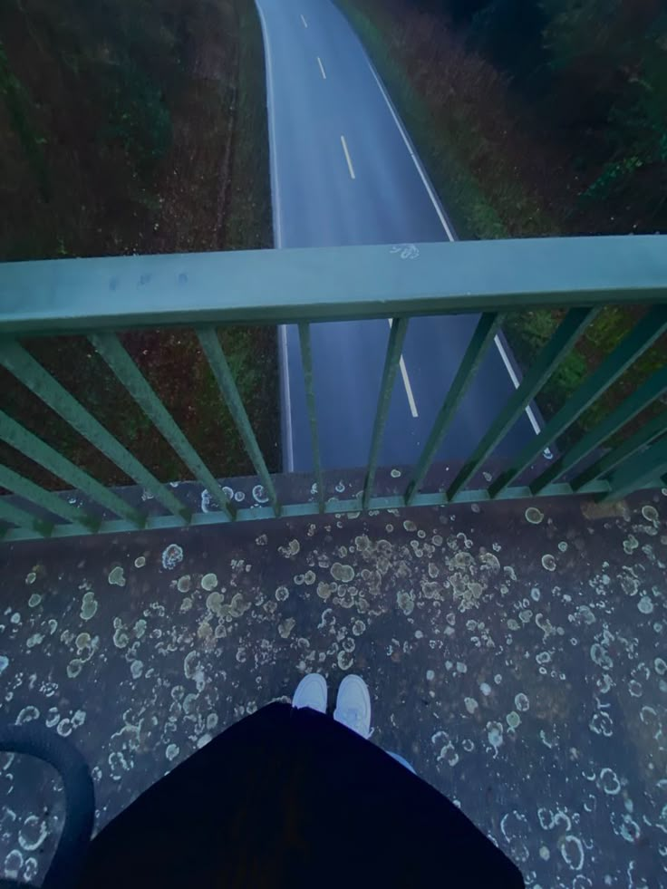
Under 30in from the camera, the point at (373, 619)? no
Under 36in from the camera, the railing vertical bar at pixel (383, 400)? no
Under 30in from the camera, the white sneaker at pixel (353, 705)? no
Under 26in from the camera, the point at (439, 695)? no
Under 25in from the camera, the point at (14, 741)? no
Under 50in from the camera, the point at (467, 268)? yes
